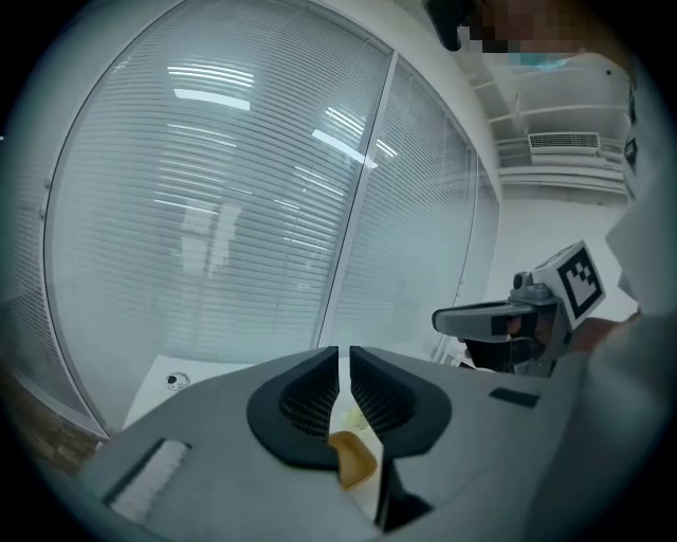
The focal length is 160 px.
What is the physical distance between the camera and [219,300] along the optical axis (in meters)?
0.38

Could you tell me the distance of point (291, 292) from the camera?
0.48 meters

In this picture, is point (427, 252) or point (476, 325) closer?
point (476, 325)

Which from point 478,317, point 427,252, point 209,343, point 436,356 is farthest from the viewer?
point 436,356

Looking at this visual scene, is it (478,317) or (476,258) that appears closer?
(478,317)

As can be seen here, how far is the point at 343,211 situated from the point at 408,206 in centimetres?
34.0

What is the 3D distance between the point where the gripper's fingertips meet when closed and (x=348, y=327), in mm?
541

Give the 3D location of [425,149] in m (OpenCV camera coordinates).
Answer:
(0.442, -0.622, 0.648)

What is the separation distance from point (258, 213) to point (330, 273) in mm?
286

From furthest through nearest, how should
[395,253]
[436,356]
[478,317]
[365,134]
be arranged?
1. [436,356]
2. [395,253]
3. [365,134]
4. [478,317]

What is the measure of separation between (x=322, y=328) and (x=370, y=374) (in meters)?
0.51

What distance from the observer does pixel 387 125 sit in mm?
512

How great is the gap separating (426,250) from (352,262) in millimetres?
466

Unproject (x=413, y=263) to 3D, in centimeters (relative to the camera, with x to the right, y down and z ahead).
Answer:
(35.4, -3.5, 73.2)

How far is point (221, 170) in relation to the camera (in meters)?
0.31

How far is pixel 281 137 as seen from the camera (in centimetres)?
35.6

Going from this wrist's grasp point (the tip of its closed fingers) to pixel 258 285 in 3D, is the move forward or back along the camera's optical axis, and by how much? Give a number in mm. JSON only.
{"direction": "forward", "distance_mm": 315}

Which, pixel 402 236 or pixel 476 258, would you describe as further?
pixel 476 258

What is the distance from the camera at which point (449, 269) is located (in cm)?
94.2

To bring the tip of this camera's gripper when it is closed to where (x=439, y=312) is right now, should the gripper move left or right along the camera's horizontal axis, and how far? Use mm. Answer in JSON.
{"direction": "right", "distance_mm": 100}

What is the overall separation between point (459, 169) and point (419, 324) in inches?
42.81

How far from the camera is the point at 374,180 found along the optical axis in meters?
0.54

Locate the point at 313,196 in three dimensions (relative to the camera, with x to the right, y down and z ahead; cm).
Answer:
(-7.8, -22.0, 44.5)

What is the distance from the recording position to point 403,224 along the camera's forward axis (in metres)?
0.65

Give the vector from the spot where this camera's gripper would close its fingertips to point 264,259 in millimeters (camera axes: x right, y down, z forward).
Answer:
(-217, -83, 310)

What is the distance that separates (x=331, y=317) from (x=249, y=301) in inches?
11.09

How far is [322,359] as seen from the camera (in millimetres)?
85
